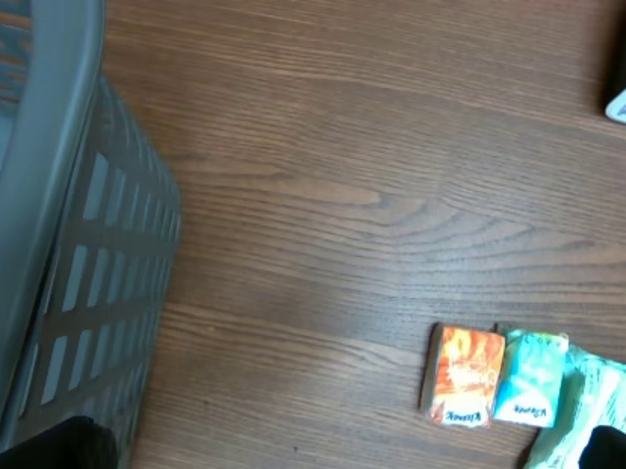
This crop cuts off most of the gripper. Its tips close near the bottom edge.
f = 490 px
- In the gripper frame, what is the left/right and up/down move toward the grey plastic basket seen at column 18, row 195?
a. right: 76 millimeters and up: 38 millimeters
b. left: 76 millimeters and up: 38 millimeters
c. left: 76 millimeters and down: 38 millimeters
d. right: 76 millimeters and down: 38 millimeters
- b.
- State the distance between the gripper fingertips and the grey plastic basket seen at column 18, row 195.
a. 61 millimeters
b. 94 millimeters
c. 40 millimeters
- b.
